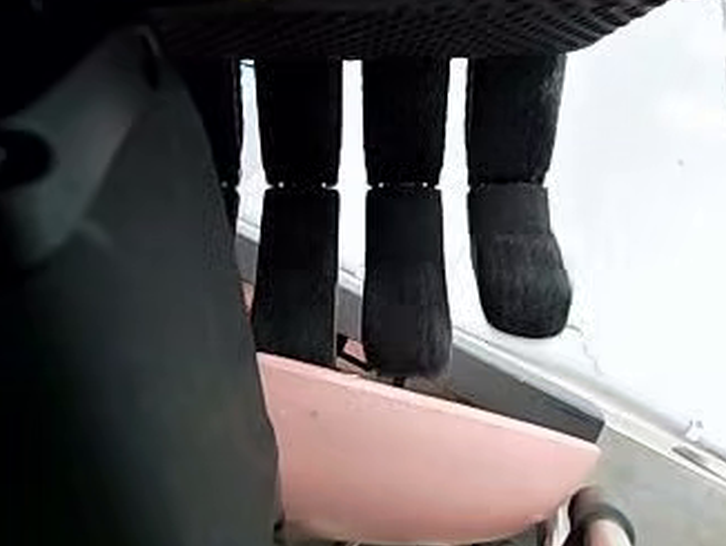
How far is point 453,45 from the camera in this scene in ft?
0.286

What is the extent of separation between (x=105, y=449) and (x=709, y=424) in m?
0.434

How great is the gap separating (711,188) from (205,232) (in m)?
0.428

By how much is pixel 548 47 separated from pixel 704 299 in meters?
0.379

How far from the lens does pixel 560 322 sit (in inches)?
4.92

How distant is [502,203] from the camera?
0.417 ft

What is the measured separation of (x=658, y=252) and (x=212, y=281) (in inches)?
16.36

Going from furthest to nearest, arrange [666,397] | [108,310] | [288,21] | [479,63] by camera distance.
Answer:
1. [666,397]
2. [479,63]
3. [288,21]
4. [108,310]

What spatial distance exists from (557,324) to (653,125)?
35.4 cm

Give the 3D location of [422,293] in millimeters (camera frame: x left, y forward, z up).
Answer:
(-12, 136, -4)

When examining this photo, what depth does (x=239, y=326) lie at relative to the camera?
68 mm

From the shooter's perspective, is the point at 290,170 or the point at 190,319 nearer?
the point at 190,319

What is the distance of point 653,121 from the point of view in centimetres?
42.8

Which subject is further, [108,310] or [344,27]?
[344,27]

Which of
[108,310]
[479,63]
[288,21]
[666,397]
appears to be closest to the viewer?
[108,310]

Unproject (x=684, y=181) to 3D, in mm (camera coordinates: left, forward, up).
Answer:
(-203, 422, 58)

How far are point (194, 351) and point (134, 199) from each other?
15 mm

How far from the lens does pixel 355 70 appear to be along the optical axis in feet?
0.476

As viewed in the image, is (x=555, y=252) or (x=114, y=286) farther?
(x=555, y=252)

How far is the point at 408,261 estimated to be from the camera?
0.138 meters

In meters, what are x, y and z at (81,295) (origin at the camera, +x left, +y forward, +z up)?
(0.020, 0.049, -0.002)

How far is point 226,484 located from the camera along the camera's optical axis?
6.5 centimetres

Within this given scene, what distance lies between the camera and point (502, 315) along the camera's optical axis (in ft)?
0.410
